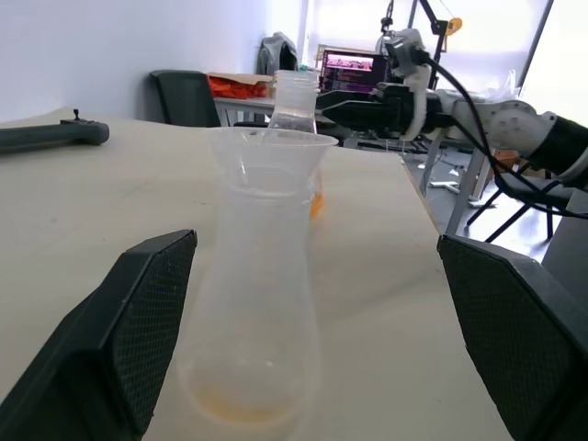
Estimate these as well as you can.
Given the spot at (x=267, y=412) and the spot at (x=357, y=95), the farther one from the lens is the spot at (x=357, y=95).
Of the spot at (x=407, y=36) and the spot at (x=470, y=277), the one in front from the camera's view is the spot at (x=470, y=277).
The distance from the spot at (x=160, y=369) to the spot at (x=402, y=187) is 59 cm.
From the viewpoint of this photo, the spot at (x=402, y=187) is 62 cm away.
